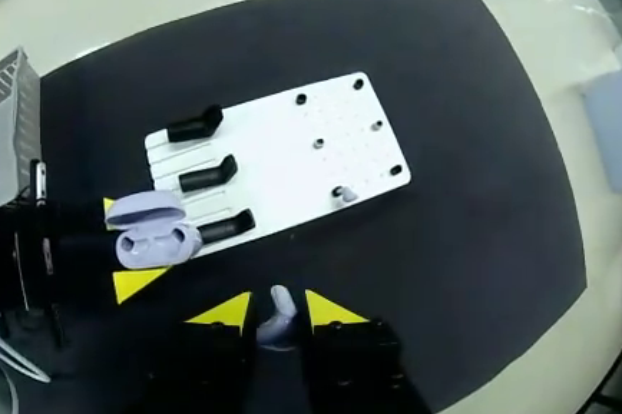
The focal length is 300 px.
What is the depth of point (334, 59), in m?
0.386
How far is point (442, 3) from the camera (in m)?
0.436
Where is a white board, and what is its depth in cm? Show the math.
Location: (287, 178)
Opposite edges: (256, 99), (297, 224)
Size in the image = sqrt((297 - 256)^2 + (224 - 99)^2) = 132 px
Physical size ≈ 15.9 cm
Distance = focal length * physical size / size in the image = 300 * 15.9 / 132 = 36.1 cm
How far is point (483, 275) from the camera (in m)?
0.344
